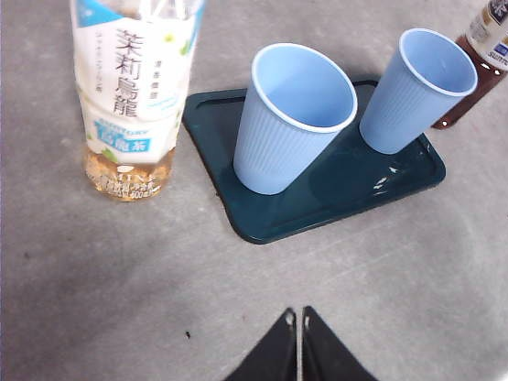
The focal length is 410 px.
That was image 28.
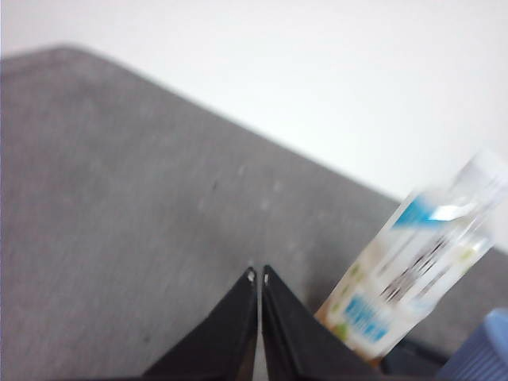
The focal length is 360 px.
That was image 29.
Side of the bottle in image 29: right.
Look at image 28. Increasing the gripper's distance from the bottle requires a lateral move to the left.
